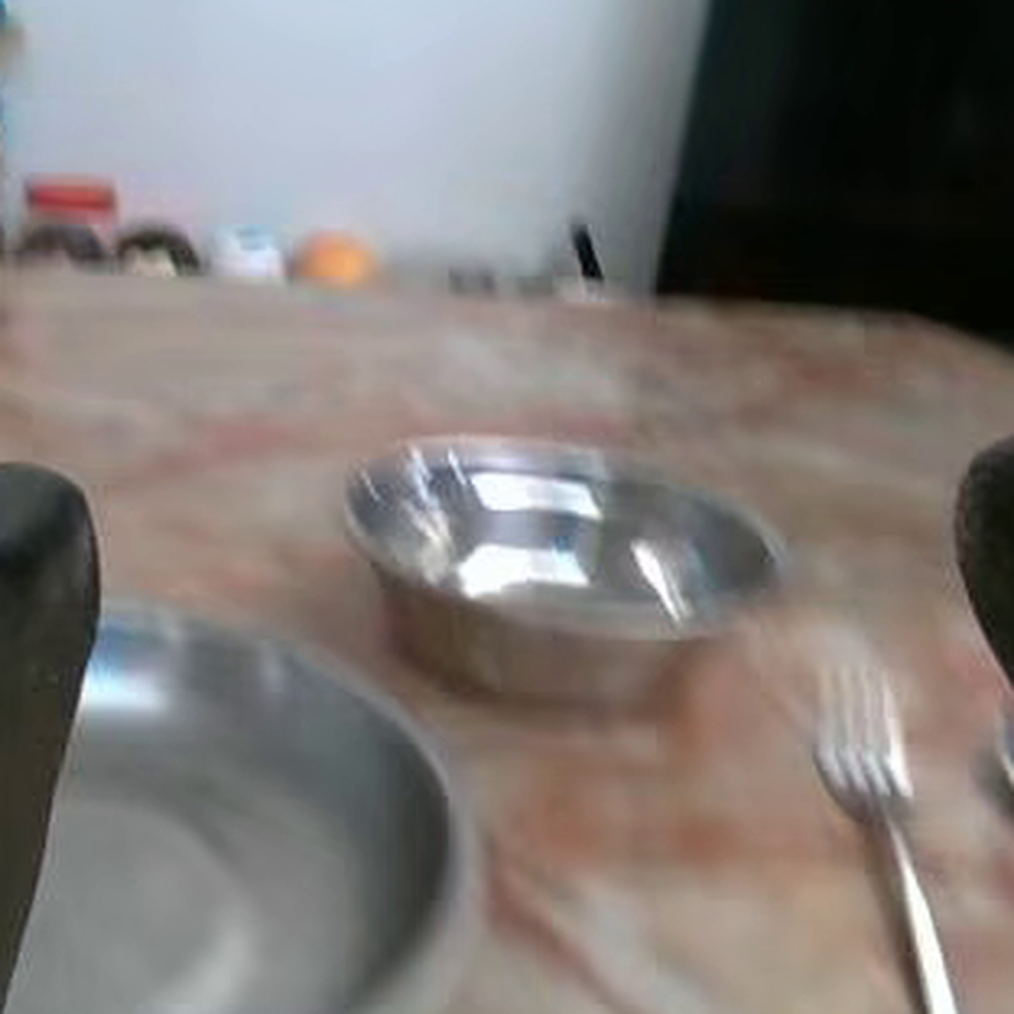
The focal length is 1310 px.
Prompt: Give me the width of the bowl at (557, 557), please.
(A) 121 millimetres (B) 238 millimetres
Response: A

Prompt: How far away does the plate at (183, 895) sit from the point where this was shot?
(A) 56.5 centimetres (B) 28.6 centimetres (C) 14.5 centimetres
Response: B

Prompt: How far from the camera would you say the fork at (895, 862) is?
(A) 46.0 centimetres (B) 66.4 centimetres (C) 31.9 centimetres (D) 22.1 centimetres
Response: C

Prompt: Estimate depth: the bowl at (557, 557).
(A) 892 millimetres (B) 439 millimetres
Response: B

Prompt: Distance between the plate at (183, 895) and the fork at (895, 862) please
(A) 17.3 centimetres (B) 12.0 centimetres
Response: A

